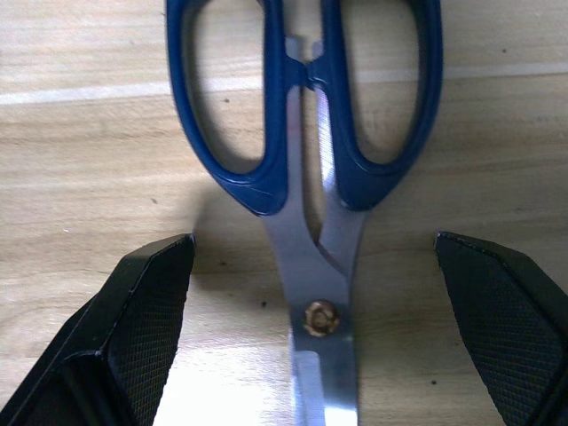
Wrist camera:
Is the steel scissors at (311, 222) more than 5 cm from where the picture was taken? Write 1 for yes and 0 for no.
1
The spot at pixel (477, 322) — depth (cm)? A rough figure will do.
8 cm
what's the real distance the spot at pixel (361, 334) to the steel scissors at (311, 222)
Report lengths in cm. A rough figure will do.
4 cm
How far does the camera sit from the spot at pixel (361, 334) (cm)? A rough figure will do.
10 cm
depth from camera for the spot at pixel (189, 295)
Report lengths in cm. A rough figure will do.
11 cm
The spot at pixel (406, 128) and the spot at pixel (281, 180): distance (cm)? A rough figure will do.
4 cm
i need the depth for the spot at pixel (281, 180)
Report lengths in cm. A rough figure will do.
10 cm
